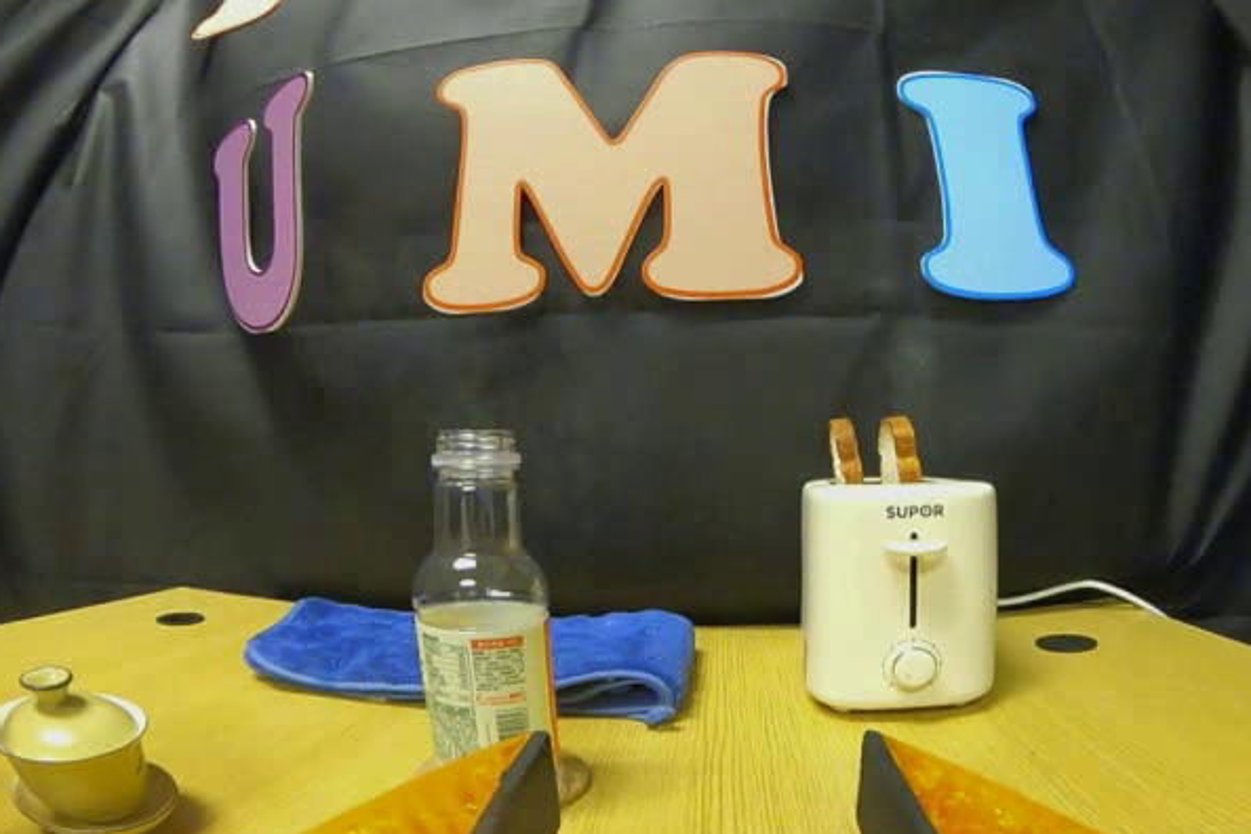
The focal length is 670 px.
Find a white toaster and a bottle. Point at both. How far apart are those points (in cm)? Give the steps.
White toaster: pixel (902, 535), depth ≈ 39.2 cm
Bottle: pixel (481, 592), depth ≈ 26.3 cm
Difference across the image ≈ 20.7 cm
Depth difference = 39.2 - 26.3 = 12.9 cm
Total distance = √(difference across the image² + depth difference²) = √(20.7² + 12.9²) = 24.4 cm
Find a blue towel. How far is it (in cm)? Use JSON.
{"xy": [340, 645], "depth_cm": 46.1}
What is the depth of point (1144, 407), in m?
0.601
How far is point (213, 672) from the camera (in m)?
0.412
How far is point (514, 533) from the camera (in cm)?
28.6
